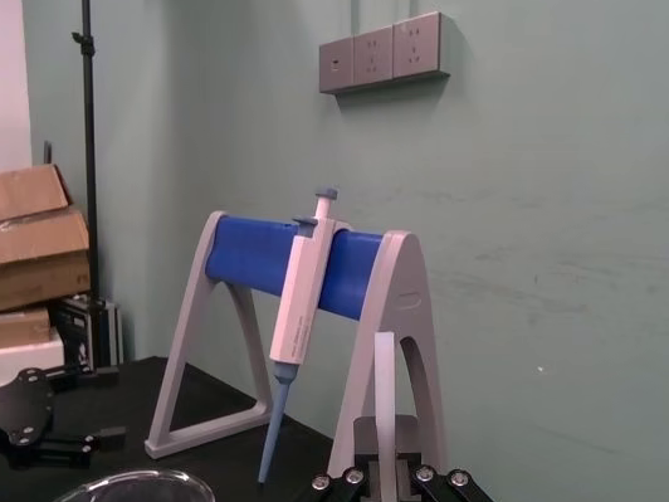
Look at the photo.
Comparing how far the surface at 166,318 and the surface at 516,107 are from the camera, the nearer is the surface at 516,107.
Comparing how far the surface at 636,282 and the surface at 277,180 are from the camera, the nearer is the surface at 636,282.
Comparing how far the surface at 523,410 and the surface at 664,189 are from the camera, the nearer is the surface at 664,189.
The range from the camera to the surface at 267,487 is 50.7 cm.
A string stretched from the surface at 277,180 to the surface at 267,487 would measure 69.9 cm.
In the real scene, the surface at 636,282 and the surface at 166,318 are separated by 127.1 cm, point to point.
